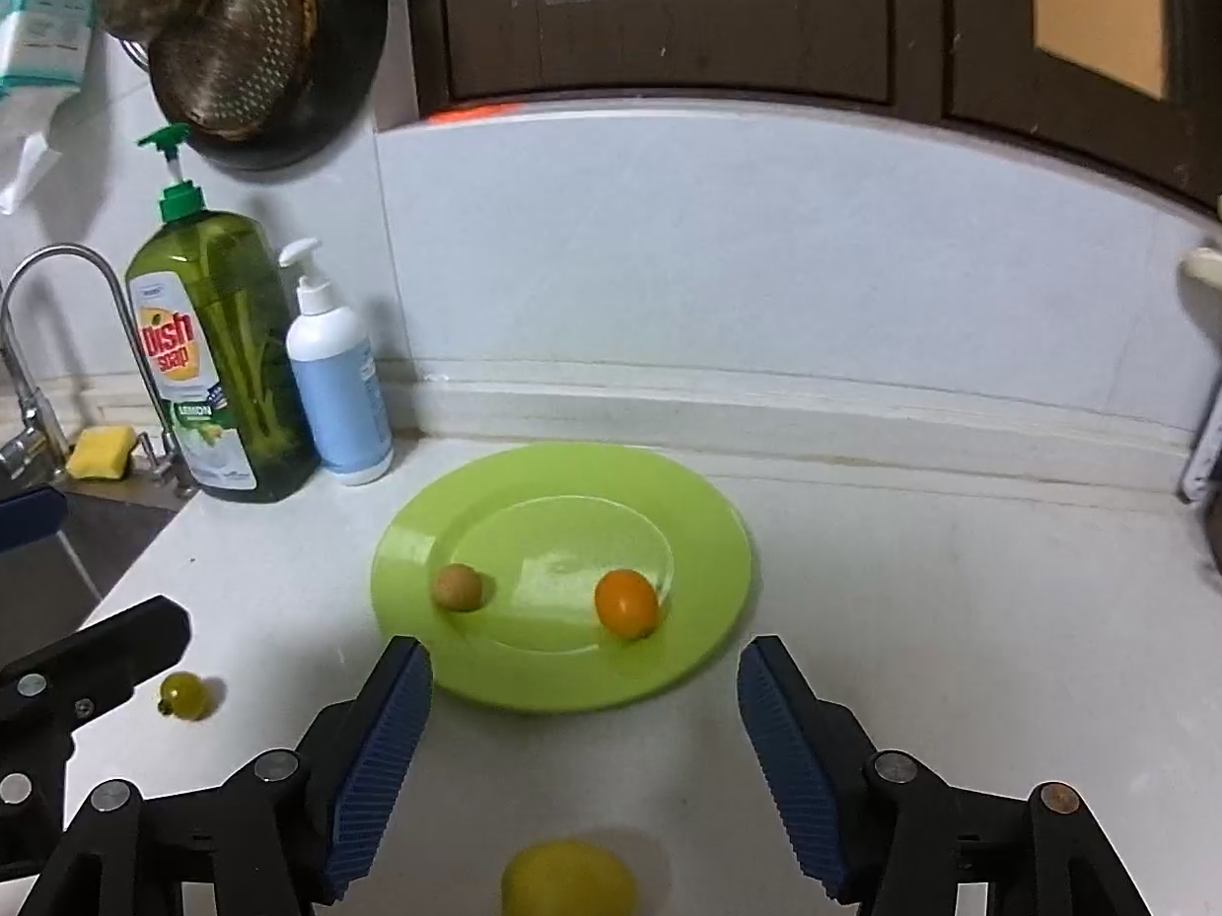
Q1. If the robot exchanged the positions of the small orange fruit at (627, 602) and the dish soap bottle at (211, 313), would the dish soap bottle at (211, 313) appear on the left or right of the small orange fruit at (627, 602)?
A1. right

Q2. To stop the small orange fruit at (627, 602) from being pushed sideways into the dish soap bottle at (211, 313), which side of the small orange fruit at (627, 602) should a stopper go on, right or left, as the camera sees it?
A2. left

